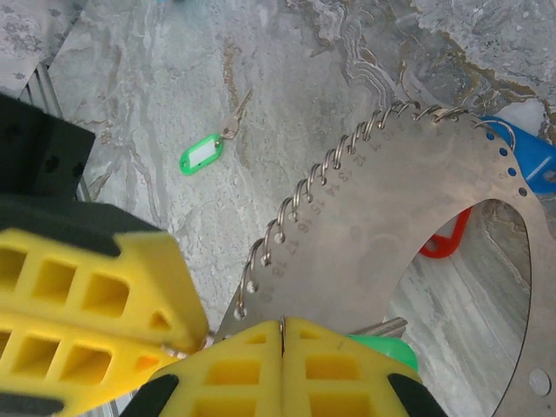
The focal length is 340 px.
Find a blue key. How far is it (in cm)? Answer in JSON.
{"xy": [532, 157], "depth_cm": 14.9}
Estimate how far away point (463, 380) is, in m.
0.152
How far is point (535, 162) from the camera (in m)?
0.148
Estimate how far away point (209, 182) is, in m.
0.266
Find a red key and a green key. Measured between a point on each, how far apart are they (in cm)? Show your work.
Red key: at (443, 243), depth ≈ 16.0 cm
Green key: at (202, 155), depth ≈ 27.3 cm
Gap across the image ≈ 15.2 cm
Depth gap = 27.3 − 16.0 = 11.3 cm
Distance = √(gap across the image² + depth gap²) = √(15.2² + 11.3²) = 18.9 cm
